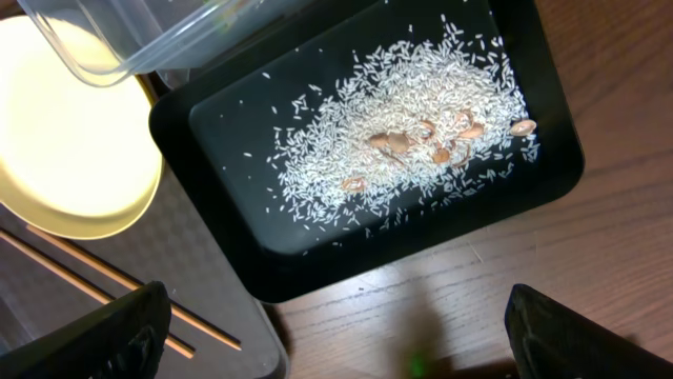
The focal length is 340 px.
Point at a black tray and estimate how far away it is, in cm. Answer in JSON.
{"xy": [206, 127], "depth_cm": 28.6}
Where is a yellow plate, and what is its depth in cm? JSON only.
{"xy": [82, 162], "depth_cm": 30.7}
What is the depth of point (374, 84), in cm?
26.1
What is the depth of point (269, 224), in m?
0.308
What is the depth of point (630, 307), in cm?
29.8
